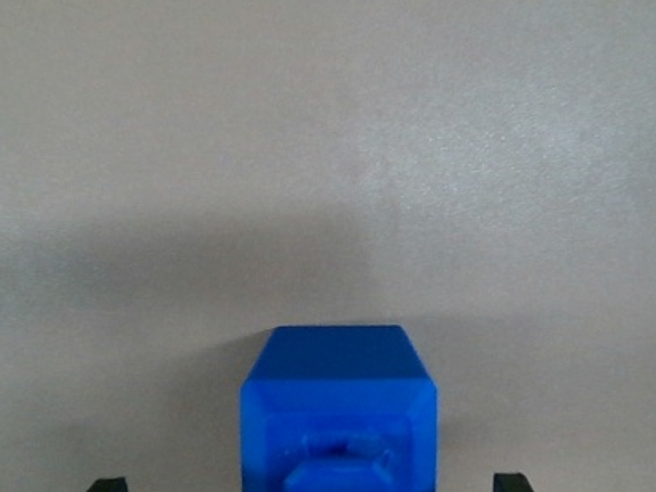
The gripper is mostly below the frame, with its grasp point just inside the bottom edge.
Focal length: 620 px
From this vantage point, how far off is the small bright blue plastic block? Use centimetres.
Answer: 14.3
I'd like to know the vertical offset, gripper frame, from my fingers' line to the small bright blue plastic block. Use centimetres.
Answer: 2.3 up
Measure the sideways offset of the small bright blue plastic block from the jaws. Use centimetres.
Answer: 0.6 to the right
